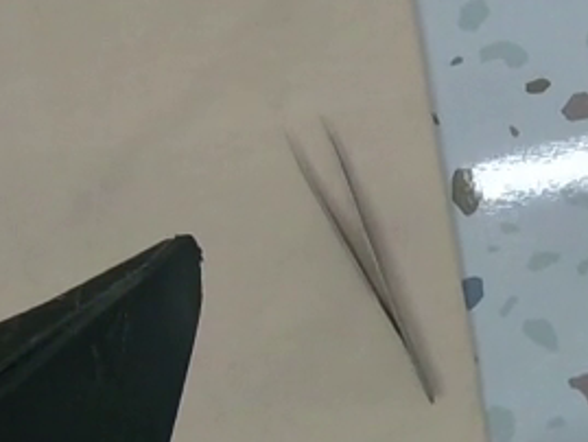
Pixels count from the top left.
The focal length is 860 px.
**The spot at (158, 316) or the tweezers near (366, 254): which one is farther away from the camera?**
The tweezers near (366, 254).

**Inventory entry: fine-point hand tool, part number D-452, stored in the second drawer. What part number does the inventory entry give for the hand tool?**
The part number is D-452.

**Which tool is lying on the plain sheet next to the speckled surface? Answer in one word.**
Tweezers

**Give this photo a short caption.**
Tweezers near a robot gripper

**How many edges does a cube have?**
Twelve edges

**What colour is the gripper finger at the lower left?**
Black or very dark

